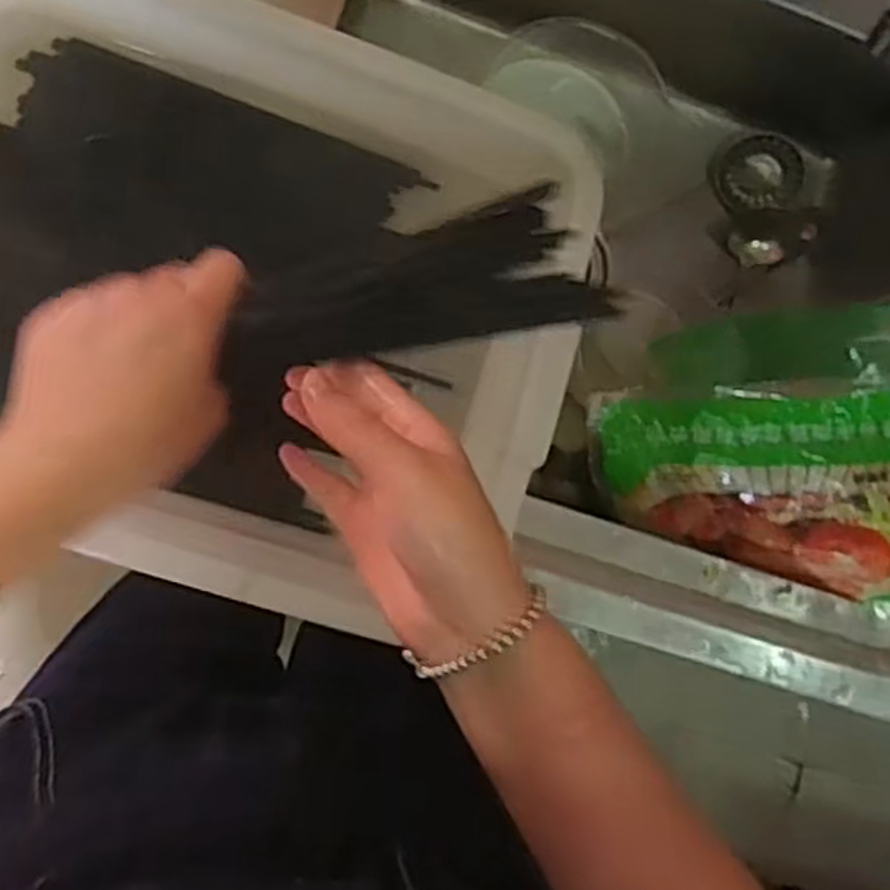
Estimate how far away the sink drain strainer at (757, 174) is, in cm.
82.7
